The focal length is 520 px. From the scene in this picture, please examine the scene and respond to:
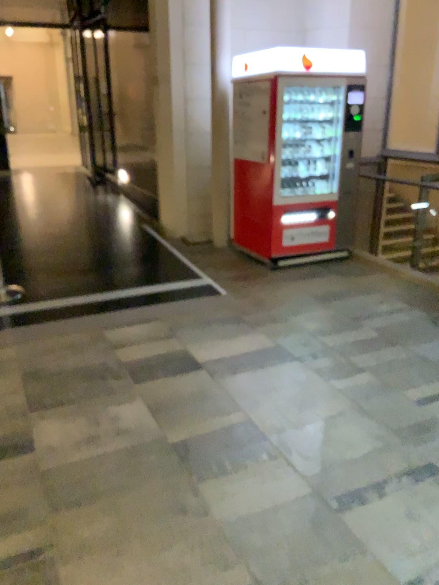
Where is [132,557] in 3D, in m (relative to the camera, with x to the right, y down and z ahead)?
(-0.32, 0.97, 1.90)

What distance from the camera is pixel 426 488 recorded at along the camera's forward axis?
87.7 inches

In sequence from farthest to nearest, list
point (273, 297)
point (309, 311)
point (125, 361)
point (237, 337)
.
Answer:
point (273, 297)
point (309, 311)
point (237, 337)
point (125, 361)

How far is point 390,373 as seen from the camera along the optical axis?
10.4 feet

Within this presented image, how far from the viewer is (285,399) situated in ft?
9.55

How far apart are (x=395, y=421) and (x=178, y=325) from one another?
1.77m

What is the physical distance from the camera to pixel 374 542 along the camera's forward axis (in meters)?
1.95

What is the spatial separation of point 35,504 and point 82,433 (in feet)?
1.67

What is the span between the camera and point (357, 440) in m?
2.55

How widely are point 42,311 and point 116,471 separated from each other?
7.01 feet

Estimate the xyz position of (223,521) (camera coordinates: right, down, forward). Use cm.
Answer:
(2, 91, 206)

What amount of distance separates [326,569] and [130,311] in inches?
107

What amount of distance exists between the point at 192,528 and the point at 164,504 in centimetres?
18

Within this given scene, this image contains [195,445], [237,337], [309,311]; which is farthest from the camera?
[309,311]

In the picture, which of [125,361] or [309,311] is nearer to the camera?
[125,361]

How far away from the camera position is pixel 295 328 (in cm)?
386

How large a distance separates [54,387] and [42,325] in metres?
1.00

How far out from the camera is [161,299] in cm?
439

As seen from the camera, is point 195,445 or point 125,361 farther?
point 125,361

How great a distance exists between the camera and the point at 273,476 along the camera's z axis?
91.1 inches

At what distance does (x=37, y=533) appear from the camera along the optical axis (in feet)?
6.58

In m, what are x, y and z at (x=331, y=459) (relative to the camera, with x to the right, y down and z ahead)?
(0.52, 0.78, 2.42)
